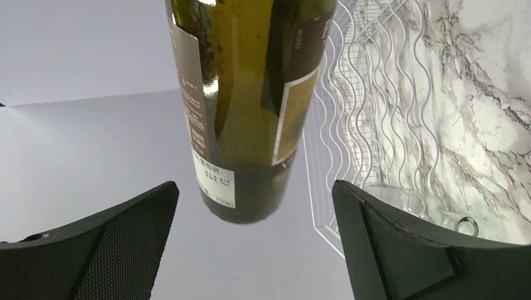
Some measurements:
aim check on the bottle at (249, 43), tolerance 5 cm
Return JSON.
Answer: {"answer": false}
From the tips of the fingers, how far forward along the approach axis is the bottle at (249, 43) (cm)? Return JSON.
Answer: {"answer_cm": 1.5}
